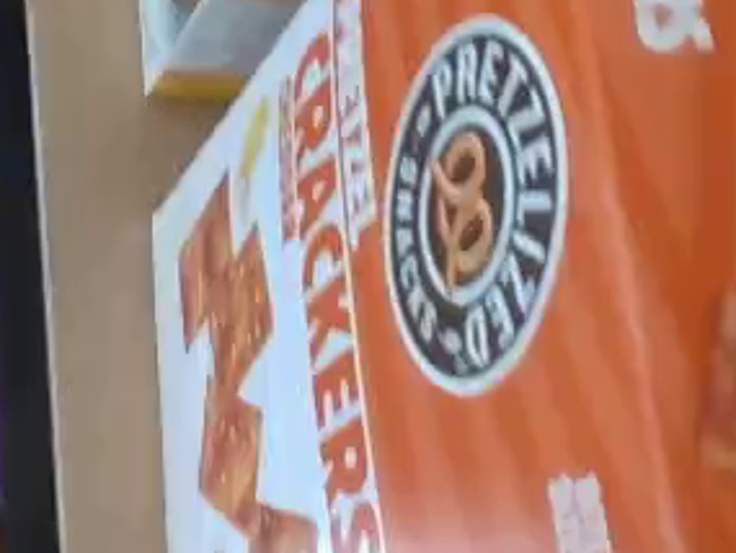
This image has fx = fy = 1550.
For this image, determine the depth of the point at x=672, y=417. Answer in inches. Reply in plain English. The point at x=672, y=417 appears at a camera distance of 7.4 in.
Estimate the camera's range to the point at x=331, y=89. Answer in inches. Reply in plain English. The camera sees the point at x=331, y=89 at a depth of 11.1 in.
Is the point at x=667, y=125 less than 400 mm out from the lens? yes
